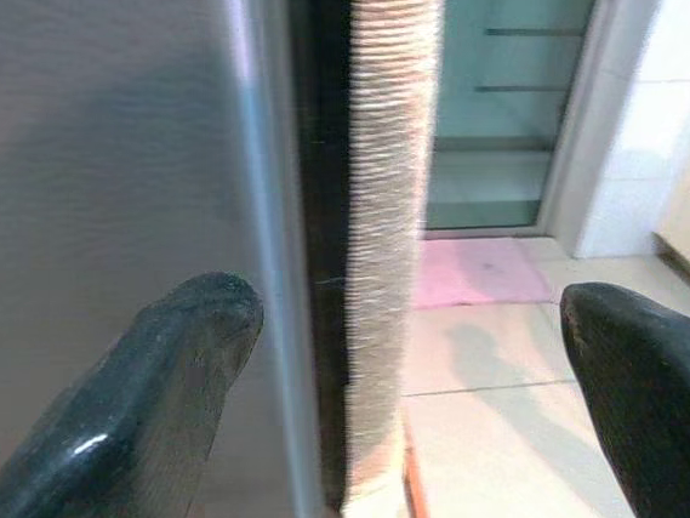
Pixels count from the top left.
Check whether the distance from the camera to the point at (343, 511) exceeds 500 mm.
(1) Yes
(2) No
(2) No
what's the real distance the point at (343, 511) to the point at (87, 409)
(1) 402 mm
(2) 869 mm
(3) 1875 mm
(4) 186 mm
(4) 186 mm
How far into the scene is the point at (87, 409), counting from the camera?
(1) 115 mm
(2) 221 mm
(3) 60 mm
(3) 60 mm
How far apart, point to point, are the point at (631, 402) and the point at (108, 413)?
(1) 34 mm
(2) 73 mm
(2) 73 mm
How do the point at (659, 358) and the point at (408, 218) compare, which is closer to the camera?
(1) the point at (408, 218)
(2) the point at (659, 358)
(2) the point at (659, 358)
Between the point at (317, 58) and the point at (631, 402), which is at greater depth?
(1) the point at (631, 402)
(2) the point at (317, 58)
(2) the point at (317, 58)
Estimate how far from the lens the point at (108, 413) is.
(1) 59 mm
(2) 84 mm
(1) 59 mm
